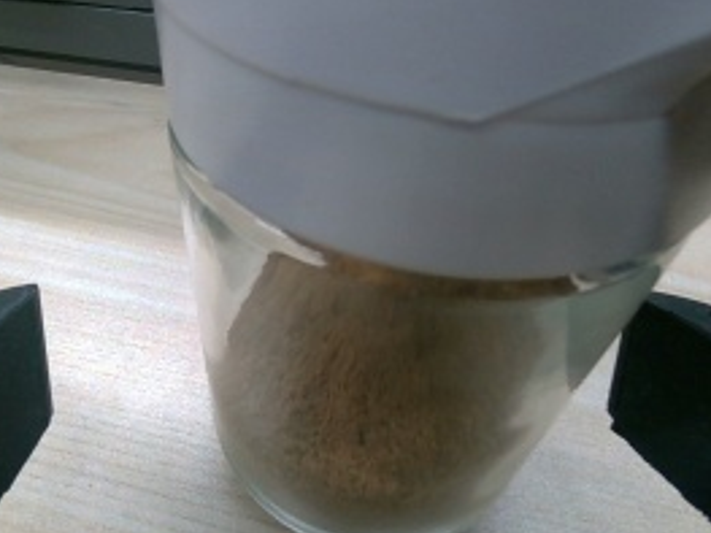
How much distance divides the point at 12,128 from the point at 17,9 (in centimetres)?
4.4

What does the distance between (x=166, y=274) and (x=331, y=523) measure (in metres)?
0.08

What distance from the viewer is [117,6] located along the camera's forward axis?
18.9 cm

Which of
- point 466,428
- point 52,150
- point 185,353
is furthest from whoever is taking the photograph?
point 52,150

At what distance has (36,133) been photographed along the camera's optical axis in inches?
7.31

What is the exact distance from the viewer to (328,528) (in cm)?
9.8

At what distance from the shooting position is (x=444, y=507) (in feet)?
0.30

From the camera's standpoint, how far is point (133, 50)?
201 mm

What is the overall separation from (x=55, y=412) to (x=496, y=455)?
9.3 centimetres

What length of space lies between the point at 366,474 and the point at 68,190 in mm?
134

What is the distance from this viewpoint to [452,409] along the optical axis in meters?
0.07

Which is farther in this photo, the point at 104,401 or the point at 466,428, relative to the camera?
the point at 104,401

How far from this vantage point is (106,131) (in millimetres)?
191

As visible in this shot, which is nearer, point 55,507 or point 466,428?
point 466,428

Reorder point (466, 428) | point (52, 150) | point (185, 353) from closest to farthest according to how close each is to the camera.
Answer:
point (466, 428), point (185, 353), point (52, 150)

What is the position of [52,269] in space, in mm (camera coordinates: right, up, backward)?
(-81, -1, -148)

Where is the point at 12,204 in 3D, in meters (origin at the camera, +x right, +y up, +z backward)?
(-0.102, 0.019, -0.163)

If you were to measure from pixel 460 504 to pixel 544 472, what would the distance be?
4.0 centimetres

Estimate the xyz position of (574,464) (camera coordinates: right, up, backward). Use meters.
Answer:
(0.045, -0.041, -0.130)

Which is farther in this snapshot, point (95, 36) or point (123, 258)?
point (95, 36)

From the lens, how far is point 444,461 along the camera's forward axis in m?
0.08

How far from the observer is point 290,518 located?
3.96 inches

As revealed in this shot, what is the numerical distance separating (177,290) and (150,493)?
0.05m
